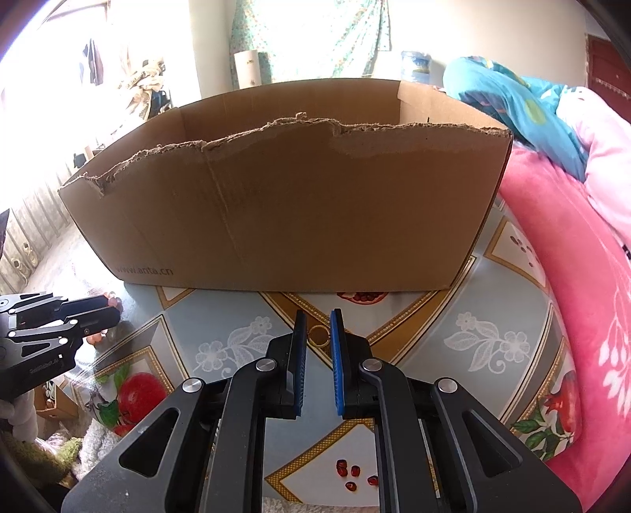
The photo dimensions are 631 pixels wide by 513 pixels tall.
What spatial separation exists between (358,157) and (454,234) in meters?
0.061

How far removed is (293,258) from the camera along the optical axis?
122mm

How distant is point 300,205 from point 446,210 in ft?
0.206

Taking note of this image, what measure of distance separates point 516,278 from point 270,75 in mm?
2193

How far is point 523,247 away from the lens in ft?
0.462

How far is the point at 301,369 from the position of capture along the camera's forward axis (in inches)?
3.09

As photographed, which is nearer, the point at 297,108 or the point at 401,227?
the point at 401,227

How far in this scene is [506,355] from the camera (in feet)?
0.317

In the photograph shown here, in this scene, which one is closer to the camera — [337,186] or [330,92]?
[337,186]

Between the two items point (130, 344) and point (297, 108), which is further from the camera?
point (297, 108)

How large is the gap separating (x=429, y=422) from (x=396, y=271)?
0.264ft

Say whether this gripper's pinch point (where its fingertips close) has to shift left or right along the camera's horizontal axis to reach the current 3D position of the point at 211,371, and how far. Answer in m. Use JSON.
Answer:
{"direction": "left", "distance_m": 0.062}

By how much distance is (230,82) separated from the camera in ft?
5.058

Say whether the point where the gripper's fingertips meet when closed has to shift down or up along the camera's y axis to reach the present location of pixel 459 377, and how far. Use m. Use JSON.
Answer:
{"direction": "down", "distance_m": 0.024}

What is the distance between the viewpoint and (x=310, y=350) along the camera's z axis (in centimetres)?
12.2

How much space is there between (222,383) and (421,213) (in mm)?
103

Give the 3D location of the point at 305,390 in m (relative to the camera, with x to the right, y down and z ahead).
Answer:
(-0.008, 0.064, 0.107)

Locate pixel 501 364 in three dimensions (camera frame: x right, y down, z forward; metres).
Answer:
(0.096, 0.056, 0.095)

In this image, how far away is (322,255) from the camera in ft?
0.391

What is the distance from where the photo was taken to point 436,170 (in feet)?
0.266

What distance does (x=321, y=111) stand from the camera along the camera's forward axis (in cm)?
22.9

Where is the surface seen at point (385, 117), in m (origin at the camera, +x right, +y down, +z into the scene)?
(0.069, -0.156, 0.226)

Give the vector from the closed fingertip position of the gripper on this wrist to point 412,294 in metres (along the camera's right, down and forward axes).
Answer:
(0.054, -0.015, 0.012)

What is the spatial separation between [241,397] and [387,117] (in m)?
0.273

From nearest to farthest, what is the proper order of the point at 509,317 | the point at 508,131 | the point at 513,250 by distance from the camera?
the point at 508,131 → the point at 509,317 → the point at 513,250

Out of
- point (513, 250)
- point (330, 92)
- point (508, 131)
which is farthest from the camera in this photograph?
point (330, 92)

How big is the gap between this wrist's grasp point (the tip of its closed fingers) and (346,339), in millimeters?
34
